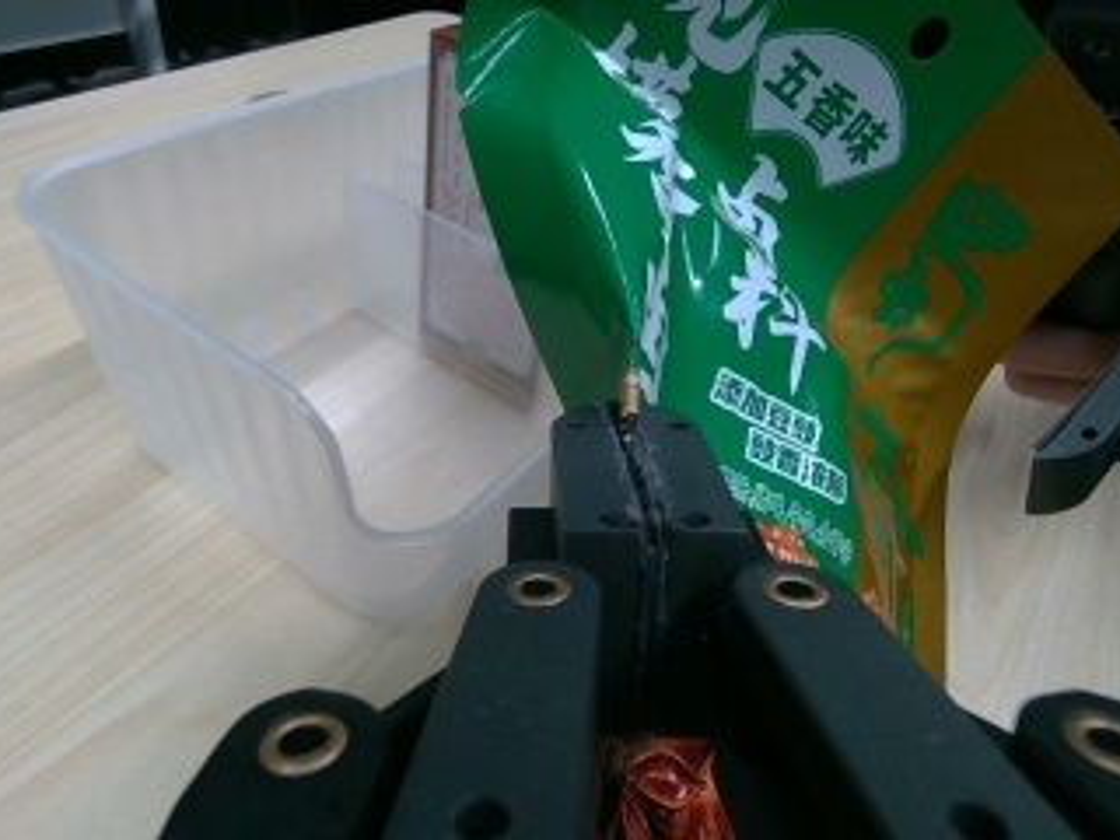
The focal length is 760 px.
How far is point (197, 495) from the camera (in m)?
0.25
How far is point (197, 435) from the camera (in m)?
0.21
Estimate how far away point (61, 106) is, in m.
0.43
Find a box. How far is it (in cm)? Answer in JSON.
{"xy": [239, 232], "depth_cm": 26.7}
